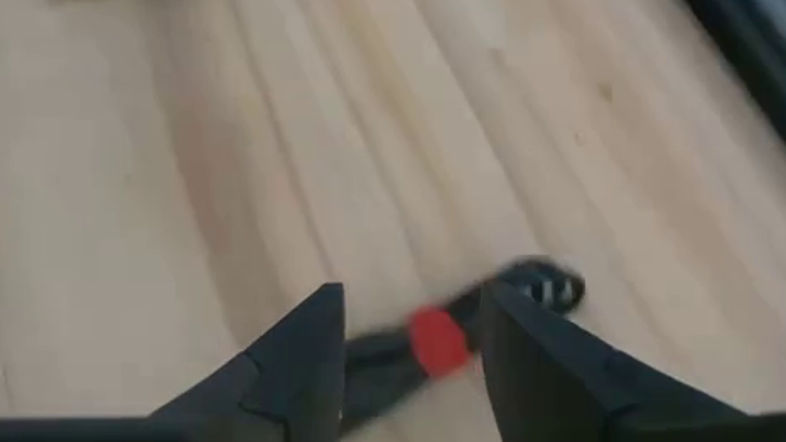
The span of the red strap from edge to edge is 2.0 cm.
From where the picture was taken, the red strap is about 20.9 cm away.
